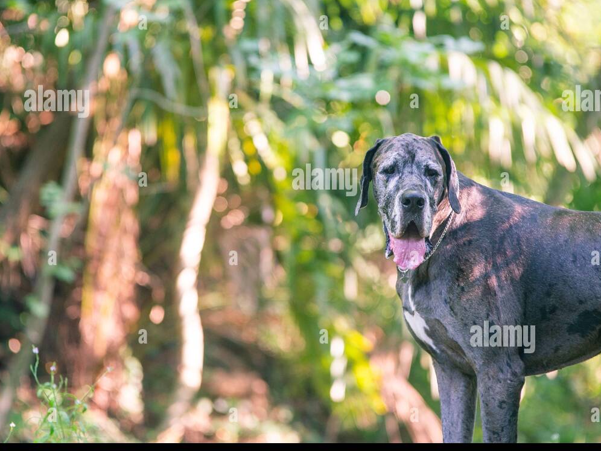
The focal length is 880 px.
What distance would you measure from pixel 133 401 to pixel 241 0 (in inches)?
163

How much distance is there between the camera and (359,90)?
590 cm

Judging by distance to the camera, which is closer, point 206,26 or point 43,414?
point 43,414

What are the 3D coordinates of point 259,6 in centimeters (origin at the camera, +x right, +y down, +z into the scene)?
(-30, -157, 627)

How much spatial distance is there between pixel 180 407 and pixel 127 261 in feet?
4.49

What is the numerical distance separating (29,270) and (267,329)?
108 inches

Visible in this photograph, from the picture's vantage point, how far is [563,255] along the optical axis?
9.53ft

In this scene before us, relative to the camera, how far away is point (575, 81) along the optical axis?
7.41 meters

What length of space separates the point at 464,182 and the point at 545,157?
424cm

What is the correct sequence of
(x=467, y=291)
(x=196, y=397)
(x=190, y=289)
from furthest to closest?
(x=196, y=397), (x=190, y=289), (x=467, y=291)

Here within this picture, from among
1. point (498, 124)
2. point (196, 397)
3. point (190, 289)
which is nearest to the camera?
point (498, 124)

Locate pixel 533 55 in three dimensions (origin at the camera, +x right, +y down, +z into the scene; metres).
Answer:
(2.00, -1.46, 7.46)

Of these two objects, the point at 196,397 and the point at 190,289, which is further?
the point at 196,397

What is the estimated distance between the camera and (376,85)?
6017 millimetres

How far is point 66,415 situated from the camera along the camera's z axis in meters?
3.57

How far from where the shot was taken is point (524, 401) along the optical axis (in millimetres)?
9516

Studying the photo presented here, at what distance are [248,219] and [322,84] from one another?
8.00 ft

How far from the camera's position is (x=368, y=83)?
5.77 meters

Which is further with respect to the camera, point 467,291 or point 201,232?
point 201,232

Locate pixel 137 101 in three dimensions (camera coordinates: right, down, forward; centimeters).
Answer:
(-133, -101, 719)

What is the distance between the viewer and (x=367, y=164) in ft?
9.99

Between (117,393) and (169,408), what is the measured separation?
877 mm

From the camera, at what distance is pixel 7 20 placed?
7.42 metres
